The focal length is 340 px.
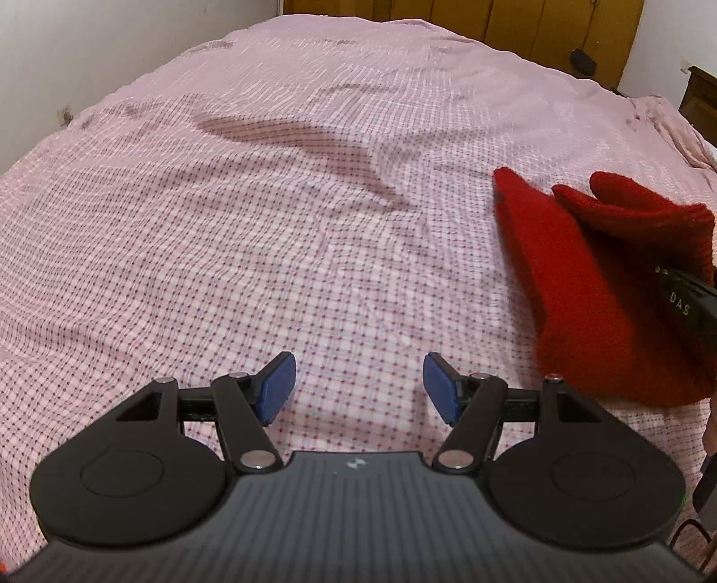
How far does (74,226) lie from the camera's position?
0.23 metres

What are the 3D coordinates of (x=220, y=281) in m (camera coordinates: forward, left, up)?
(0.211, 0.092, 0.000)

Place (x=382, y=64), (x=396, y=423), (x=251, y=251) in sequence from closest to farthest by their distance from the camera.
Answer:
(x=396, y=423) < (x=251, y=251) < (x=382, y=64)

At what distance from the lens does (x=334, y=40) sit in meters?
0.65

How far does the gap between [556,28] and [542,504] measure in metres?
2.82

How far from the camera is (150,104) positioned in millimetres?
335

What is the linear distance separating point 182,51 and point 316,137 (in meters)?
2.11

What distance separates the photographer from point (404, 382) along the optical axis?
17.5cm

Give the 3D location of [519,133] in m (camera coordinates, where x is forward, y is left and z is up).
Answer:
(0.409, -0.231, 0.212)

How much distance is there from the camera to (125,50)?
1.11 m

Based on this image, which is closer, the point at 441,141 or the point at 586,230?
the point at 586,230

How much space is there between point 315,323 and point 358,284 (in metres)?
0.04

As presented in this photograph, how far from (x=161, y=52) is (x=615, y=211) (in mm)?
2197

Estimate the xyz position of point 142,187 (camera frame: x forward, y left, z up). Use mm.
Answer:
(249, 195, 86)

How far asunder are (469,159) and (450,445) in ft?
1.12

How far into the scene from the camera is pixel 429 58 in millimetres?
635

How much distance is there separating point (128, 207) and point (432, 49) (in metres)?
0.82

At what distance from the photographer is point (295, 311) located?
0.20 metres

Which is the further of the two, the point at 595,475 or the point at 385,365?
the point at 385,365

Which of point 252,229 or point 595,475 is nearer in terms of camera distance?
point 595,475

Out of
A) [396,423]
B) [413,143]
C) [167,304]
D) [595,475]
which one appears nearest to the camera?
[595,475]

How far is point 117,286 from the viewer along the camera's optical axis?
0.653ft

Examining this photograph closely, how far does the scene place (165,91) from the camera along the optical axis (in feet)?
1.39
